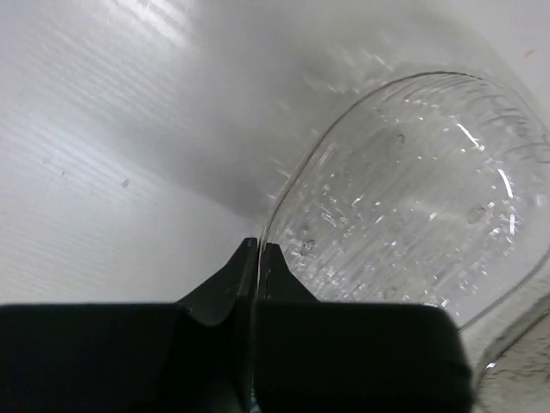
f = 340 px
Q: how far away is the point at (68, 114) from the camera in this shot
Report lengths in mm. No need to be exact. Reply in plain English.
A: The range from the camera to the point at (68, 114) is 129 mm.
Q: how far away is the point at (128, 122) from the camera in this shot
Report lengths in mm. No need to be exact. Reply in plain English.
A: The range from the camera to the point at (128, 122) is 133 mm.
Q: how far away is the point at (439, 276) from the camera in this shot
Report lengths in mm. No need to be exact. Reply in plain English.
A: The range from the camera to the point at (439, 276) is 190 mm.
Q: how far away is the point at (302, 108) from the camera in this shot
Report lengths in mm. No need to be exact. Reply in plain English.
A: The range from the camera to the point at (302, 108) is 139 mm.
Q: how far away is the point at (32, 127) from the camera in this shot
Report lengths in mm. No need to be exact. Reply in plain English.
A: The range from the camera to the point at (32, 127) is 130 mm.
